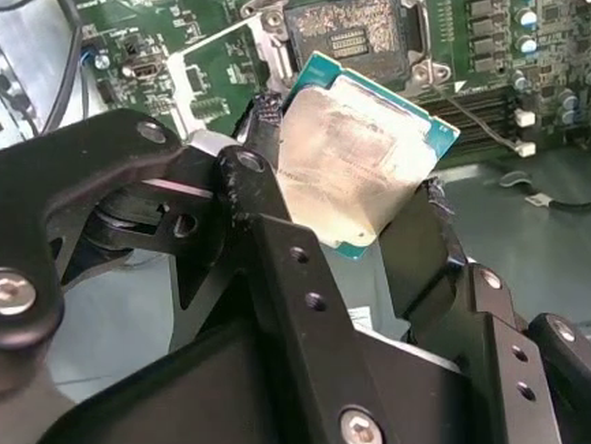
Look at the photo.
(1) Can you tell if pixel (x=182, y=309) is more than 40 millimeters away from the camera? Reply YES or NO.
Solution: YES.
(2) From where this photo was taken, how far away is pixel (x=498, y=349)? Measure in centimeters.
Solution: Roughly 9 centimeters.
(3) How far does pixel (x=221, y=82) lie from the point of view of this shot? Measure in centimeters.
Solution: Roughly 30 centimeters.
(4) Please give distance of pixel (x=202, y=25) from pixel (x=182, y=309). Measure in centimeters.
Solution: Roughly 22 centimeters.
